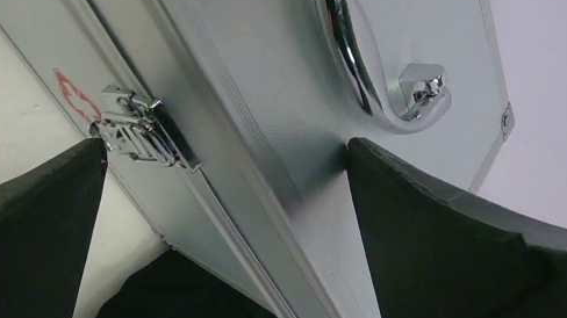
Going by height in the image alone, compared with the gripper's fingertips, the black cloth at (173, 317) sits lower.
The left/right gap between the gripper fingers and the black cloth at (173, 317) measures 3.3cm to the left.
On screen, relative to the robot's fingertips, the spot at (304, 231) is lower.
